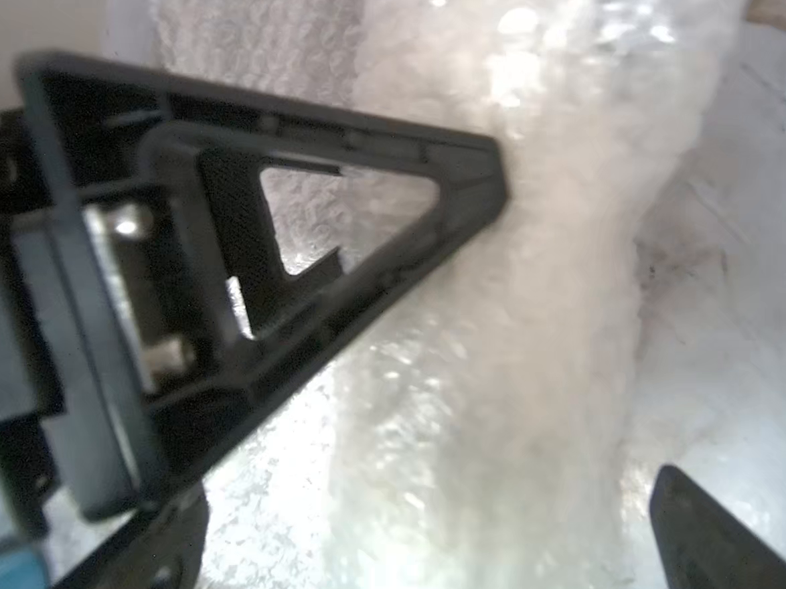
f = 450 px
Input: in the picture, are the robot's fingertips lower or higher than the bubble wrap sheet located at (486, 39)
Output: lower
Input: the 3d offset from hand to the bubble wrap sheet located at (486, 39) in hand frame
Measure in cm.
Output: right: 1.0 / up: 8.0 / forward: 3.6
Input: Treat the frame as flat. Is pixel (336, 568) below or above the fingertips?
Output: below
